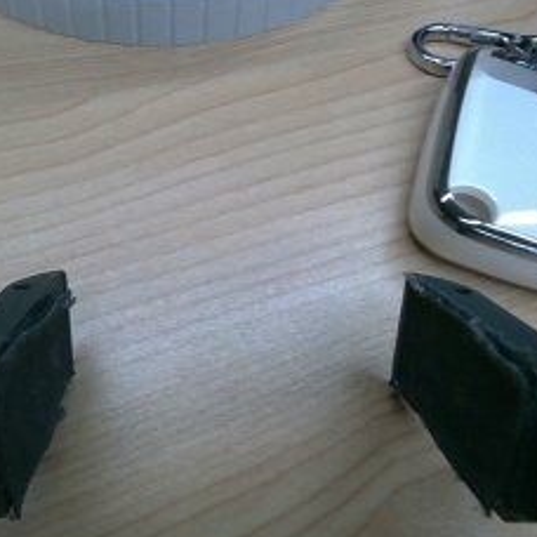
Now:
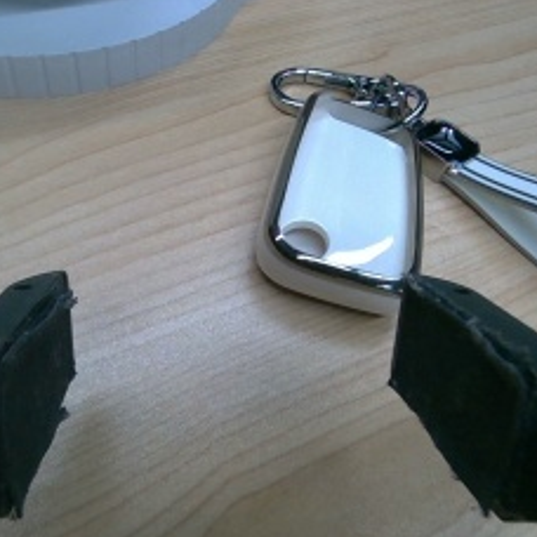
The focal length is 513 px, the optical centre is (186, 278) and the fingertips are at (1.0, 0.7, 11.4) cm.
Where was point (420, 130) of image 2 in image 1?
out of view
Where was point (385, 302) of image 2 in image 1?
out of view
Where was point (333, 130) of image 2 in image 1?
[493, 90]
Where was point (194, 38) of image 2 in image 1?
out of view
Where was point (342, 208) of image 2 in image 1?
[508, 174]
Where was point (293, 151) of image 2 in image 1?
[454, 111]
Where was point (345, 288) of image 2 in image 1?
[512, 263]
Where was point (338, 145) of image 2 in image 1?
[500, 106]
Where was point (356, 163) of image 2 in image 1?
[521, 126]
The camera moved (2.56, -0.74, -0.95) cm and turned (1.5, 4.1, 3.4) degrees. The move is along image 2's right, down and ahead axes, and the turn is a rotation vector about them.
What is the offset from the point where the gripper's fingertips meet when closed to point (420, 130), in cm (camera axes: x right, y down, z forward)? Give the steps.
Match in image 1: out of view, so can't triangulate
Depth by eye ~ 16.2 cm
Right of the camera = (x - centre x) * depth / focal length = (420 - 186) * 16.2 / 513 = 7.4 cm
Down from the camera = (y - centre y) * depth / focal length = (130 - 278) * 16.2 / 513 = -4.7 cm
Offset = (right, down, depth) - fingertips = (7.4, -4.7, 16.2) - (1.0, 0.7, 11.4) = (6.4, -5.4, 4.8) cm
Is that point where the fingertips would close? no
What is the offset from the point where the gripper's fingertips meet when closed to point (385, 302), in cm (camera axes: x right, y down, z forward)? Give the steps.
Match in image 1: out of view, so can't triangulate
Depth by eye ~ 12.6 cm
Right of the camera = (x - centre x) * depth / focal length = (385 - 186) * 12.6 / 513 = 4.9 cm
Down from the camera = (y - centre y) * depth / focal length = (302 - 278) * 12.6 / 513 = 0.6 cm
Offset = (right, down, depth) - fingertips = (4.9, 0.6, 12.6) - (1.0, 0.7, 11.4) = (3.9, -0.1, 1.2) cm
Is that point where the fingertips would close? maybe
